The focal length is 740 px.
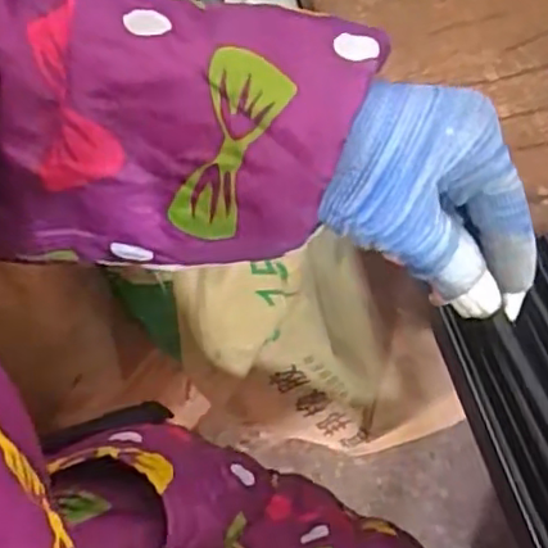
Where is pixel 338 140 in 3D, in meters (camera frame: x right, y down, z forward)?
(0.021, -0.044, 0.239)

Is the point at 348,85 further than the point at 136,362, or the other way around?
the point at 136,362

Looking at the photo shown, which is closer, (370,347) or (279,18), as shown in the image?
(279,18)

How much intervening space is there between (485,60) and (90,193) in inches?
10.28

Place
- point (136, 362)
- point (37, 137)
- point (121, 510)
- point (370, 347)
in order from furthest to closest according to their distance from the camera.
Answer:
point (370, 347), point (136, 362), point (121, 510), point (37, 137)

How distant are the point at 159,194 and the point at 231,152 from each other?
0.035 m

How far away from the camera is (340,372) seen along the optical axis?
734 mm

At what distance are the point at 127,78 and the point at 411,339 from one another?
633 millimetres

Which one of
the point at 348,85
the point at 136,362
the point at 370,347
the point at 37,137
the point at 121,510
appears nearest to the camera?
the point at 348,85

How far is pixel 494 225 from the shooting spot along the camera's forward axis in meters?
0.263

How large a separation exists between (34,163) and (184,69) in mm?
66

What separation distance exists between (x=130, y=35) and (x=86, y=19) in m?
0.019

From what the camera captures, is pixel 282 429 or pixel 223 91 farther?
pixel 282 429

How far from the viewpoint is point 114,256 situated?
0.991 ft

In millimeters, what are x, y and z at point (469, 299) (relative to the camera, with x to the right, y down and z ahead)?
(72, 9, 270)

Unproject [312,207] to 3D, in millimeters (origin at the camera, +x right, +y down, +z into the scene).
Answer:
(13, -22, 247)

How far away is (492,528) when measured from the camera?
890mm

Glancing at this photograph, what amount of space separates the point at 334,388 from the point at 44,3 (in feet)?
1.754

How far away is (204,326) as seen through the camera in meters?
0.603

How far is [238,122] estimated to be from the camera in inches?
9.76

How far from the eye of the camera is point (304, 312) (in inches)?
26.56

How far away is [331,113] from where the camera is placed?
0.238 meters

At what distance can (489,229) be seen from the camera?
0.265 m
